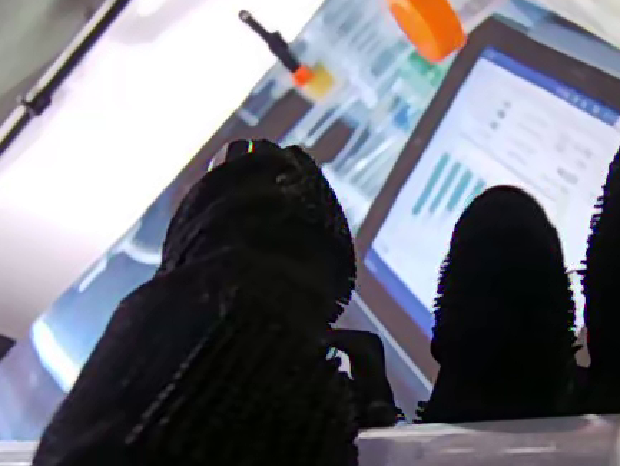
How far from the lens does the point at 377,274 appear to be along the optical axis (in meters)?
0.887

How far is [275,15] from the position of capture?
1185 millimetres

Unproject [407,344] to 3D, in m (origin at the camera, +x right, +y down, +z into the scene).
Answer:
(0.104, 0.116, 0.809)

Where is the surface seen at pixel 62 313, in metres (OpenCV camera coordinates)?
(-0.367, 0.128, 1.278)

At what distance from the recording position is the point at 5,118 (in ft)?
4.928

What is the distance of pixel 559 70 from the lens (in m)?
0.839

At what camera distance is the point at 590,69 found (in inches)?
31.93

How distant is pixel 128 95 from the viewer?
1399mm

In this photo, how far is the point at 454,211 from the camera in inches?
33.71

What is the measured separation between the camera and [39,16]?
1.678 meters

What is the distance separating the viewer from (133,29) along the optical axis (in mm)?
1447

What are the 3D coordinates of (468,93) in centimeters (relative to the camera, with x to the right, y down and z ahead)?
(18.8, -16.0, 92.0)
